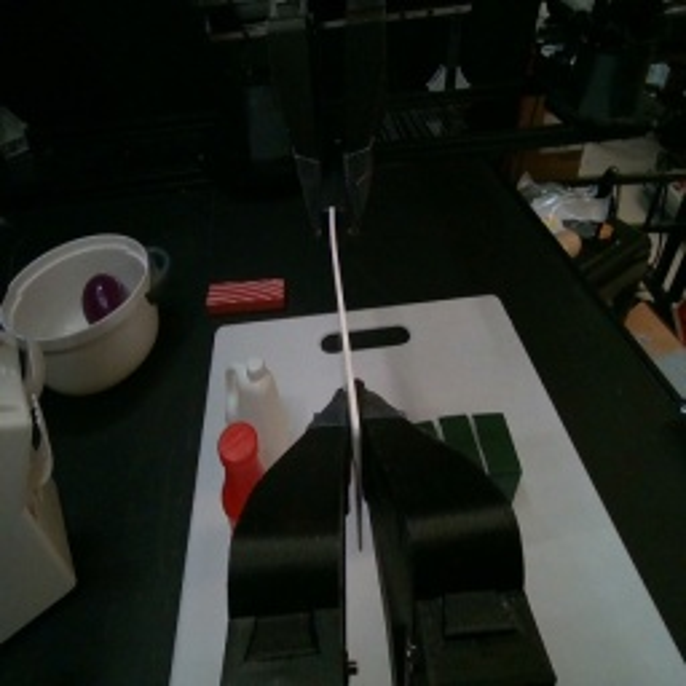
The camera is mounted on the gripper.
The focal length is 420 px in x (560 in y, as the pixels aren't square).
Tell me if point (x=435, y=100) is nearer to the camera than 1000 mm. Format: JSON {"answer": true}
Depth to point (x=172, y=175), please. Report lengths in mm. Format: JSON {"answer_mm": 602}
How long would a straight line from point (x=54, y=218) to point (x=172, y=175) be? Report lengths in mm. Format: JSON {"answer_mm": 157}
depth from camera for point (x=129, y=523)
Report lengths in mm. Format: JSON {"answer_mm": 300}
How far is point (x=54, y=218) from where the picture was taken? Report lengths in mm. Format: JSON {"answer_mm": 554}
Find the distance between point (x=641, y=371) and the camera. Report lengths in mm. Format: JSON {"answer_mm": 374}
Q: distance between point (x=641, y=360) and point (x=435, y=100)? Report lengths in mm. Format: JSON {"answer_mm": 493}
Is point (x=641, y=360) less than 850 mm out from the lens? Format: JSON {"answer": true}
